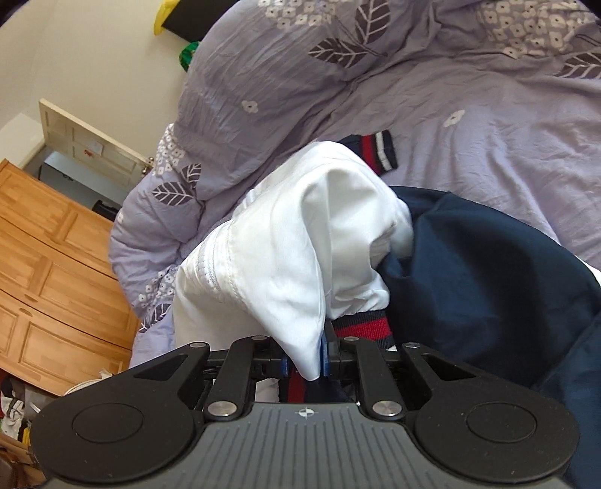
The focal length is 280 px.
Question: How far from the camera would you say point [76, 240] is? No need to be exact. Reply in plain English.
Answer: Close to 129 cm.

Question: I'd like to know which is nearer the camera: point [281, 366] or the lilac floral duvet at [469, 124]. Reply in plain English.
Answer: Point [281, 366] is in front.

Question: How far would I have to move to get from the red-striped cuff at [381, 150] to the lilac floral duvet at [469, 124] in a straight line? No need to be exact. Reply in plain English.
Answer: I get 13 cm.

